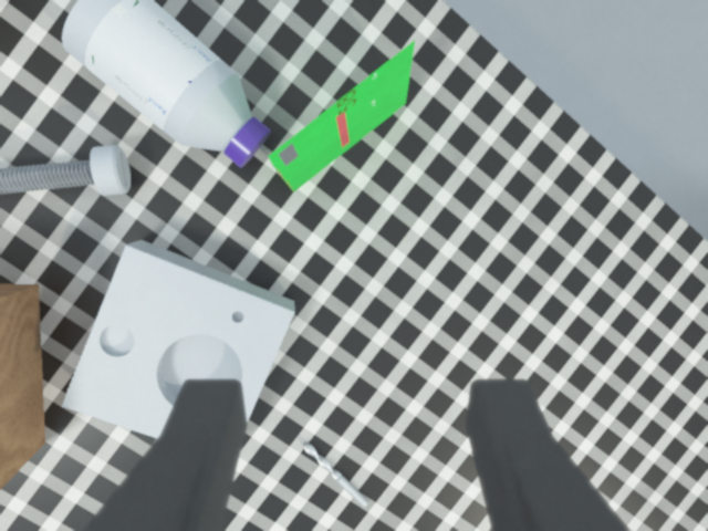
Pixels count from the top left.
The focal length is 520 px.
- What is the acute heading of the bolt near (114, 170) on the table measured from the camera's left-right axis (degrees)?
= 6
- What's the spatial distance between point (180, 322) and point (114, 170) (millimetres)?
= 101
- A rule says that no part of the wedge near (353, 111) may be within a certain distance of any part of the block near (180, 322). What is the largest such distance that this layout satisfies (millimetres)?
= 71
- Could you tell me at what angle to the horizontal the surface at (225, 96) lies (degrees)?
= 42
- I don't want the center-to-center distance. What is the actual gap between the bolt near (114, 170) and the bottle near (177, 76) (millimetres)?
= 27
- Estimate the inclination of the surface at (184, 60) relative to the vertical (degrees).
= 65
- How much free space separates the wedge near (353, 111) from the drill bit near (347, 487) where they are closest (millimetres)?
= 183
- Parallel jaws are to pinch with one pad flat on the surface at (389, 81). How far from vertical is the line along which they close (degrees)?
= 74
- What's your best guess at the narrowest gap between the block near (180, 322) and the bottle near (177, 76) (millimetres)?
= 69
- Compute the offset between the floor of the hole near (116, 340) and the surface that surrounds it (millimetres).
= 5
